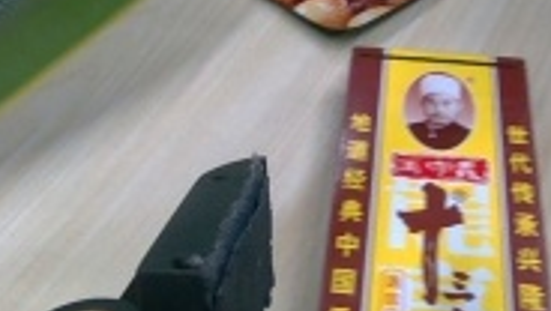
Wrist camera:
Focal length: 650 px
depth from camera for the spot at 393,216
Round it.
Around 17 cm.

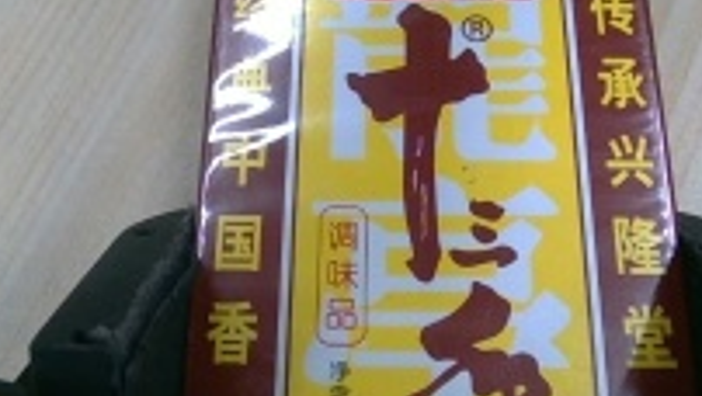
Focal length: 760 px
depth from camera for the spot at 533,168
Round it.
Around 8 cm.

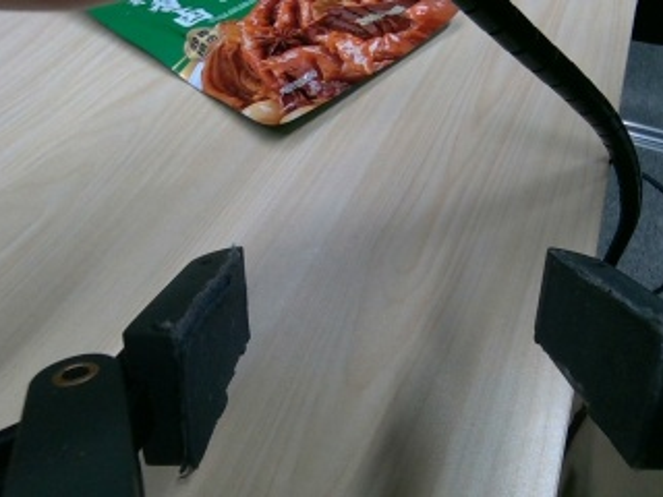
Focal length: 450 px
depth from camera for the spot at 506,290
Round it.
Around 17 cm.

